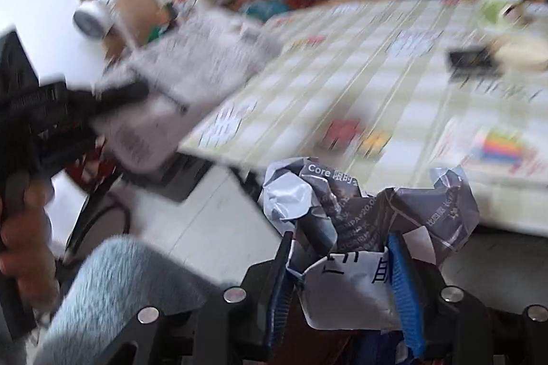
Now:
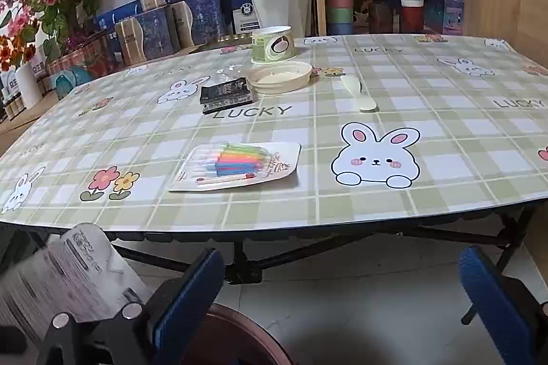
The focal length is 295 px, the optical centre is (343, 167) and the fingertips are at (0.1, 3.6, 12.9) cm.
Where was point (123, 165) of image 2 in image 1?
[366, 122]
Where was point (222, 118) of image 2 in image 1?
[470, 90]
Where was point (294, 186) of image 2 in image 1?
out of view
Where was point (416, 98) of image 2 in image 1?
out of view
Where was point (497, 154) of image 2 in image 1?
out of view
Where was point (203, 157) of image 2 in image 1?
[465, 135]
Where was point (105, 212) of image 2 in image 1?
[354, 169]
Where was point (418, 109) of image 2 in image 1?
out of view
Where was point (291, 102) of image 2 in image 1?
[536, 88]
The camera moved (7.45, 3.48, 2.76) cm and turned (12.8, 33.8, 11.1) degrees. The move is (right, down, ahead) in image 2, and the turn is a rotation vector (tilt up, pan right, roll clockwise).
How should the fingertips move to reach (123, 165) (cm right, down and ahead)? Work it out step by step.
In image 1: (366, 122)
Lens distortion: too large to triangulate
Estimated depth: about 24.6 cm
Right of the camera: about -23.0 cm
Down from the camera: about -0.2 cm
Offset = (right, down, depth) - fingertips = (-23.0, -0.2, 24.6) - (0.1, 3.6, 12.9) = (-23.1, -3.8, 11.7) cm
Between the fingers? no
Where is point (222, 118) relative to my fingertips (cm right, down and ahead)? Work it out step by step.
In image 1: (470, 90)
Lens distortion: too large to triangulate
Estimated depth: about 31.4 cm
Right of the camera: about -13.9 cm
Down from the camera: about -5.7 cm
Offset = (right, down, depth) - fingertips = (-13.9, -5.7, 31.4) - (0.1, 3.6, 12.9) = (-14.0, -9.3, 18.5) cm
Between the fingers? no
